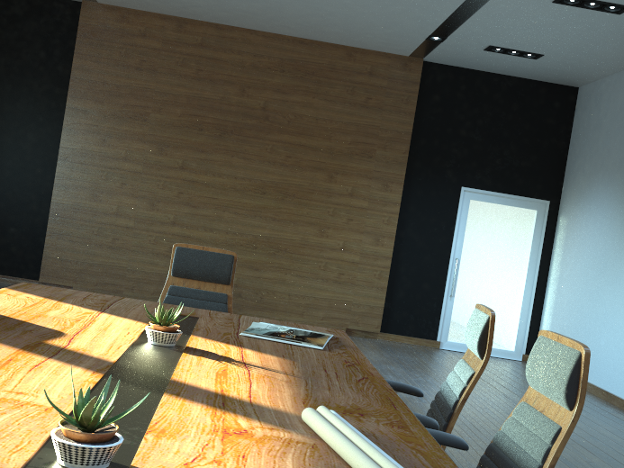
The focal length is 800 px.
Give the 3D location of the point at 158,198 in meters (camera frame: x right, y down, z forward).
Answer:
(-1.96, -0.46, 10.15)

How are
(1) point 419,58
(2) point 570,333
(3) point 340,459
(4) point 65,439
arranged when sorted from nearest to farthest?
(4) point 65,439
(3) point 340,459
(2) point 570,333
(1) point 419,58

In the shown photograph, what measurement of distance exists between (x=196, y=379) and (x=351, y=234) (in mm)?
7848

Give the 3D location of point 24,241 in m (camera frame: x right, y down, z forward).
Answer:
(-3.68, 0.10, 10.13)

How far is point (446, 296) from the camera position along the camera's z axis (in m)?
10.6

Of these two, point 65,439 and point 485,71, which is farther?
point 485,71

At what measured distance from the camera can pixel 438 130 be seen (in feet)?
34.6

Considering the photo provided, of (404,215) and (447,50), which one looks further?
(404,215)

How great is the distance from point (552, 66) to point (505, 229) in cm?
221

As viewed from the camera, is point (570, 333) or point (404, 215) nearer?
point (570, 333)

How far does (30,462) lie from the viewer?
159 centimetres

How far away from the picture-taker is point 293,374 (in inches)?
115

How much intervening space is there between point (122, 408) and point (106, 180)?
8348 millimetres

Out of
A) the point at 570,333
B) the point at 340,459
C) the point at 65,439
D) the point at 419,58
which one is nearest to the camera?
the point at 65,439

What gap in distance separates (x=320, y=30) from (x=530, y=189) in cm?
351

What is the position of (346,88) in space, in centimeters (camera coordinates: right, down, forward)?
(44, -188, 1032)

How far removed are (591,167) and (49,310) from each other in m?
7.94

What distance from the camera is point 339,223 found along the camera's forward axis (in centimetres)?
1035

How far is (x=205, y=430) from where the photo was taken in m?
2.01

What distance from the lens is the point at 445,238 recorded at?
10.6 metres

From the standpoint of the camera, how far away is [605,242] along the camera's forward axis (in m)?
9.18

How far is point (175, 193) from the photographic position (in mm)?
10173

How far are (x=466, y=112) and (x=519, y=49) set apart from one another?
1.47 metres
